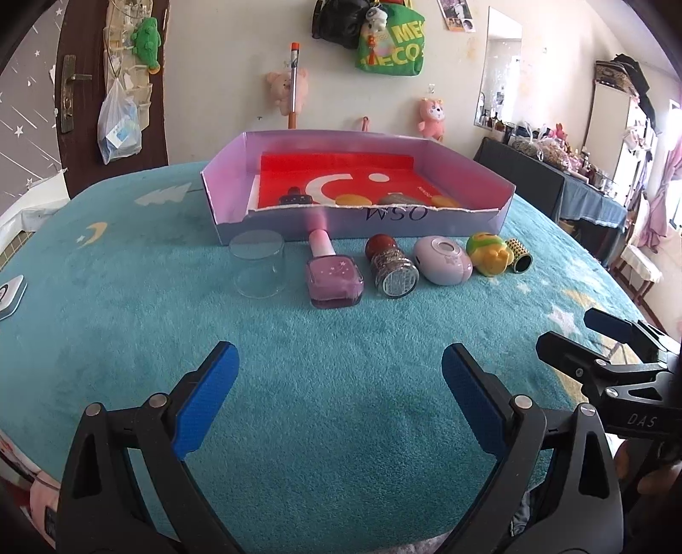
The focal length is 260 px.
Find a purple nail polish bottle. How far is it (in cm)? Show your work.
Position in the image: (335, 281)
Endpoints: (305, 268), (358, 268)
Size in the image = 358 - 305 = 53 px
Physical size ≈ 3.5 cm
Depth = focal length · physical size / size in the image = 260 · 3.5 / 53 = 17.2 cm
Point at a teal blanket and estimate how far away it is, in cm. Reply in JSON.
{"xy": [339, 441], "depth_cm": 10.3}
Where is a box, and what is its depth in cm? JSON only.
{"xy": [437, 166], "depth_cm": 38.9}
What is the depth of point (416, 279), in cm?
17.7
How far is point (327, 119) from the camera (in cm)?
116.0
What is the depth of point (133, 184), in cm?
35.1
